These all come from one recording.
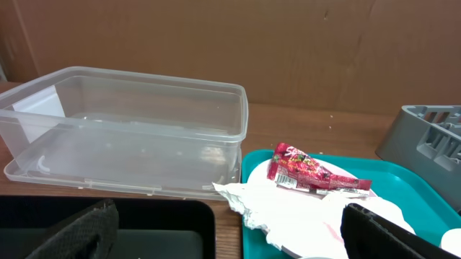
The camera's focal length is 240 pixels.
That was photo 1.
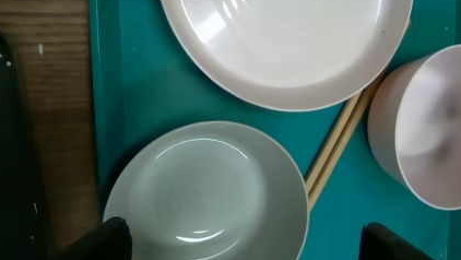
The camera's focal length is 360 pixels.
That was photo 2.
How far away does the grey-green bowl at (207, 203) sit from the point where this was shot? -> approx. 248mm
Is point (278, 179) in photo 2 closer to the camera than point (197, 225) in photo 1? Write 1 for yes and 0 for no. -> 1
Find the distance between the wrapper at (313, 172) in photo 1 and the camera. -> approx. 325mm
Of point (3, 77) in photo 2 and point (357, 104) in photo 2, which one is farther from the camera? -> point (357, 104) in photo 2
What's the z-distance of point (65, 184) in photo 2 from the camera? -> approx. 228mm
